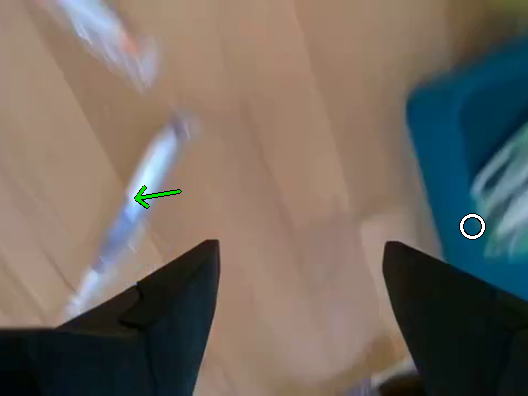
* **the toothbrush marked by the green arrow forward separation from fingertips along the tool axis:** 11.8 centimeters
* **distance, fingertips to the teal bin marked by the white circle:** 15.2 centimeters
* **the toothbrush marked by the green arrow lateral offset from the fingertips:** left 9.8 centimeters
